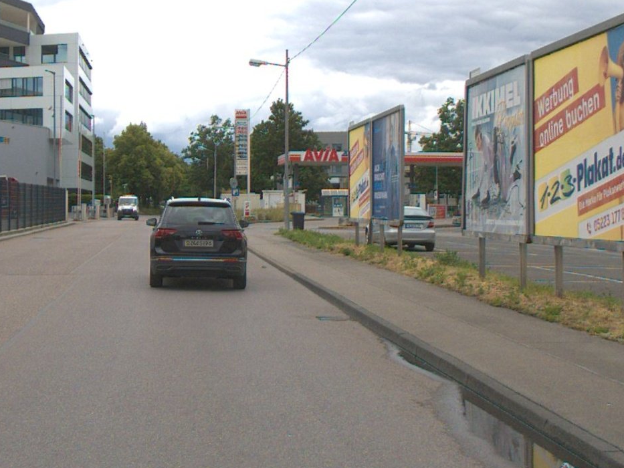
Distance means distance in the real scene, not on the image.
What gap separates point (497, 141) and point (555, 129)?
2871mm

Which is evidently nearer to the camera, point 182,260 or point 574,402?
point 574,402

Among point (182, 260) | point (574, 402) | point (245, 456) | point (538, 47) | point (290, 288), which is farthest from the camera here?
point (290, 288)

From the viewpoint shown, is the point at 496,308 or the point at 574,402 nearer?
the point at 574,402

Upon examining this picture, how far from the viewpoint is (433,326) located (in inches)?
521

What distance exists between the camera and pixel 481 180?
65.0ft

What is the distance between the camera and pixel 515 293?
639 inches

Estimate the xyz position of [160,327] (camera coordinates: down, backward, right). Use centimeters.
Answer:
(111, -1327, -187)

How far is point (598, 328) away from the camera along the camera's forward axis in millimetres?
12671

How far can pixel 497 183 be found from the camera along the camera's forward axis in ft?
61.9

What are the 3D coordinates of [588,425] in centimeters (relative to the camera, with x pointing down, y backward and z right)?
(122, -748, 184)

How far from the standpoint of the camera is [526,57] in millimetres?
17071

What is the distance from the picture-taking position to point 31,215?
5266 cm

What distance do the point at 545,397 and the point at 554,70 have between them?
8553 millimetres

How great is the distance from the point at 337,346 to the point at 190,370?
263cm

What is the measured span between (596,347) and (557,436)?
3.55 m

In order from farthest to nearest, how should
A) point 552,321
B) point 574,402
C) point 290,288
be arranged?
point 290,288
point 552,321
point 574,402

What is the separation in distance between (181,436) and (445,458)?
169 cm

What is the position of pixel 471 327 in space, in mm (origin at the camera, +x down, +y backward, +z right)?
(1049, -13032, 1873)

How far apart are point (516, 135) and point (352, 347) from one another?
6.83m

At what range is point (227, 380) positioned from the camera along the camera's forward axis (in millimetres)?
9505

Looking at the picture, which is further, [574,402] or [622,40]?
[622,40]

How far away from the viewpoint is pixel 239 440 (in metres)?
7.08
